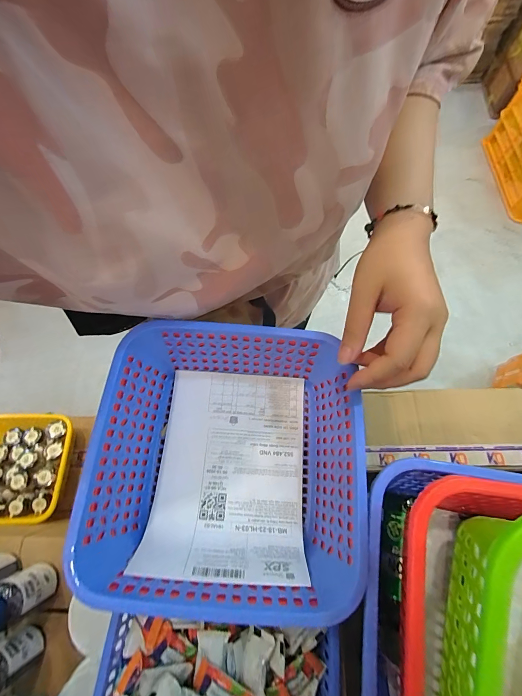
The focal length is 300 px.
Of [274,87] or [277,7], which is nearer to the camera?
[277,7]

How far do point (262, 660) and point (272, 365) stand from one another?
27.7cm

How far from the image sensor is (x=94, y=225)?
0.576 ft

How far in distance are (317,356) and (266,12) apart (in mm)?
240

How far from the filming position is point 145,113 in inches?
6.50

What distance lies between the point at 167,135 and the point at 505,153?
2.095 m

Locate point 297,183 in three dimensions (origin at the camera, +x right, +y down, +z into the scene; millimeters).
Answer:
(24, -109, 199)

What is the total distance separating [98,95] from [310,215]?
14.0 cm

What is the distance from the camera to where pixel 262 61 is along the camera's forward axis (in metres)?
0.156

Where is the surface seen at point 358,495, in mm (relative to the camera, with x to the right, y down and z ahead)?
(77, 118, 240)

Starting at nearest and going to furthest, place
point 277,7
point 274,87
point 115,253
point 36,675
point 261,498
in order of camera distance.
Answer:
point 277,7 → point 274,87 → point 115,253 → point 261,498 → point 36,675

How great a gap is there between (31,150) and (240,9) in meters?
0.120

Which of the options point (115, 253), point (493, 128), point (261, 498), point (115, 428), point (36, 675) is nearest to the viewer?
point (115, 253)

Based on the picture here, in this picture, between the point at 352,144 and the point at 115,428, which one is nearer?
the point at 352,144

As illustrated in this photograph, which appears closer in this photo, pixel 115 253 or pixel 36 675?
pixel 115 253

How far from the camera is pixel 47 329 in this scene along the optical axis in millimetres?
613

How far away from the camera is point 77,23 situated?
0.133 meters

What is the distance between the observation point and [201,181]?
193 mm

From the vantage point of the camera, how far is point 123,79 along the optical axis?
0.152 m

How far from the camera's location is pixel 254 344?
0.302 metres

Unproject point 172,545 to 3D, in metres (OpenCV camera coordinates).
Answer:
(-0.079, 0.178, 0.271)

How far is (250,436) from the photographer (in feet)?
1.064

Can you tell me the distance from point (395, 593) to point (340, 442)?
128 mm
